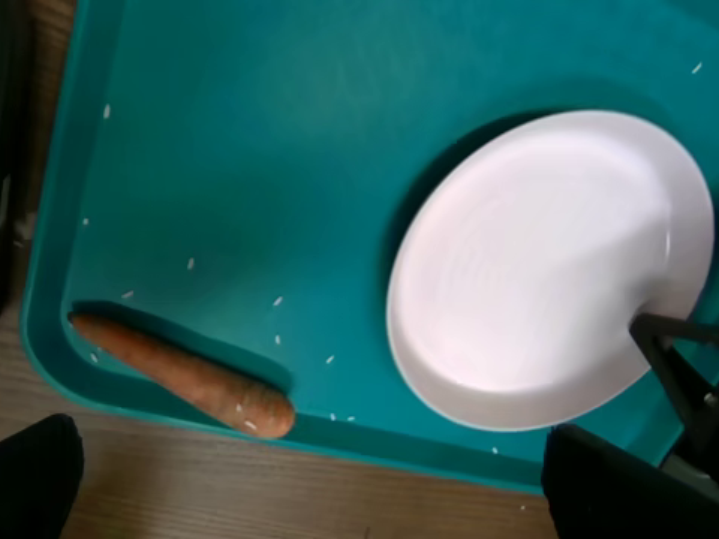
Report the depth value at the surface at (x=72, y=228). I need it in centimeters. Round it. Digits only.
Answer: 22
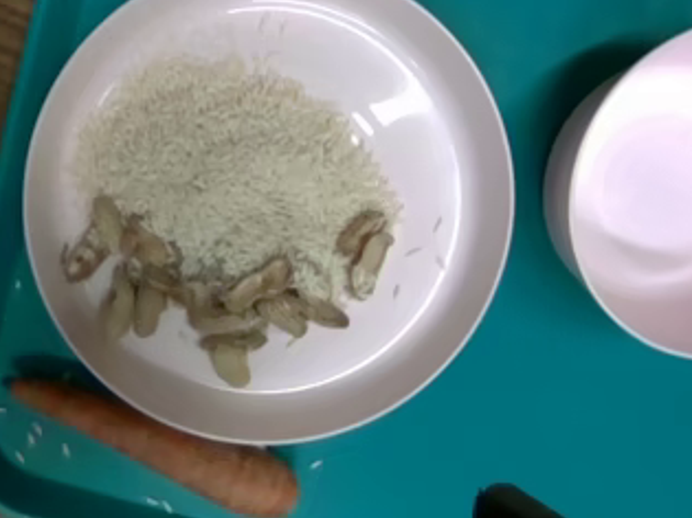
Report the depth value at the surface at (x=482, y=9). I need it in centimeters. Round it. Digits only.
Answer: 29
